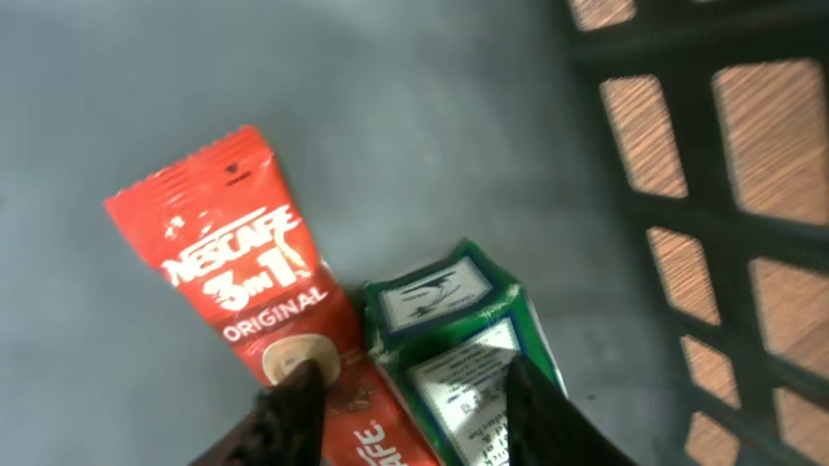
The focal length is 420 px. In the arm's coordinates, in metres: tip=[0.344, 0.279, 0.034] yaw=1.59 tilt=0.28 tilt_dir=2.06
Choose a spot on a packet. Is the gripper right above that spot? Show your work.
Packet: pixel (450, 315)
Spot straight below the gripper: (411, 382)
Gap right in the image ~ 0.006 m
Gap up in the image ~ 0.021 m
Image right, in the arm's axes = (cos(yaw), sin(yaw)) = (cos(1.59), sin(1.59)) = (-0.019, 1.000)
Image up, in the arm's axes = (-sin(yaw), cos(yaw)) = (-1.000, -0.019)
Move = gap right * image right + gap up * image up = 0.006 * (-0.019, 1.000) + 0.021 * (-1.000, -0.019) = (-0.021, 0.006) m
New position = tip + move = (0.344, 0.279) + (-0.021, 0.006) = (0.323, 0.285) m
Distance to move = sqrt((-0.021)**2 + 0.006**2) = 0.022 m
Lined up (within 0.02 m)? 0.022 >= 0.02, so no
